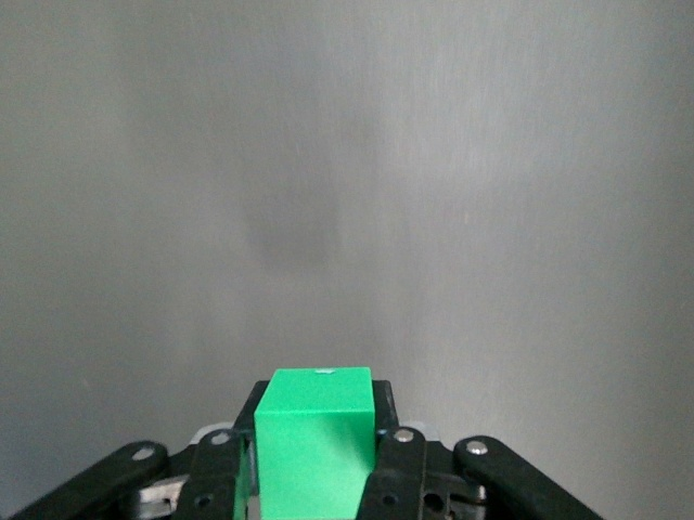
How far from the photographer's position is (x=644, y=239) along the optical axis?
0.762 feet

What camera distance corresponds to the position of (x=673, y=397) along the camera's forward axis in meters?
0.243

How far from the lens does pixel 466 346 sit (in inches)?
9.72

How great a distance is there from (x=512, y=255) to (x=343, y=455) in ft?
0.527

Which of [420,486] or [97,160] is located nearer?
[420,486]

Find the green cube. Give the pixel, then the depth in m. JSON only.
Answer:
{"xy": [316, 440], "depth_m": 0.123}

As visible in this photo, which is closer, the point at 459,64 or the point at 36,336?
the point at 459,64

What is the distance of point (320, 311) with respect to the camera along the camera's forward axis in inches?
9.82

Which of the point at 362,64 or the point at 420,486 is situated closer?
the point at 420,486

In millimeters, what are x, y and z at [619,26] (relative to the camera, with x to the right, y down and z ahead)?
(141, -125, 218)

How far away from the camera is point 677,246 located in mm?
232

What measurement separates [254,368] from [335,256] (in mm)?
86

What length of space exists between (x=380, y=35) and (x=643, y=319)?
217mm

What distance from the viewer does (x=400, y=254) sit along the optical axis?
242mm

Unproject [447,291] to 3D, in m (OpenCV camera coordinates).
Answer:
(0.056, 0.016, 0.243)

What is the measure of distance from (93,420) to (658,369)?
13.66 inches

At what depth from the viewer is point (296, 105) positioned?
0.769ft

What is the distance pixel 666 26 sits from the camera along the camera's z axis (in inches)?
8.55
